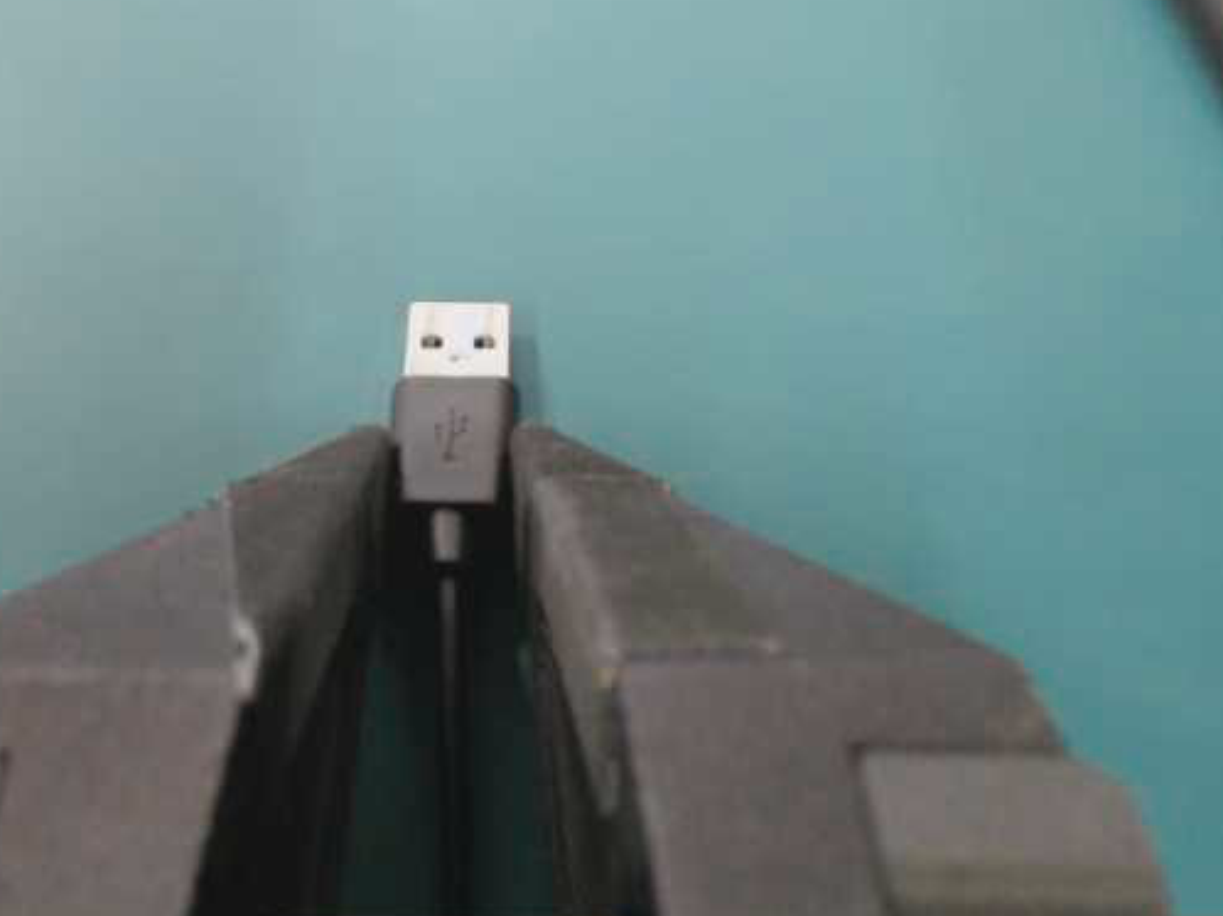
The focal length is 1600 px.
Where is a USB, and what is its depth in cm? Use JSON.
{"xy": [455, 376], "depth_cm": 17.2}
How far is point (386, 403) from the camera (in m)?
0.179
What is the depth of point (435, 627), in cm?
16.6
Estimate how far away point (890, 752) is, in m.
0.080
